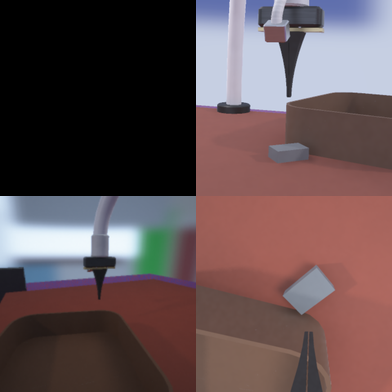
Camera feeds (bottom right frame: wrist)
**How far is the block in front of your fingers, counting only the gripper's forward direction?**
Along the tool axis, the block sits beyond the tool tip by 7.8 centimetres.

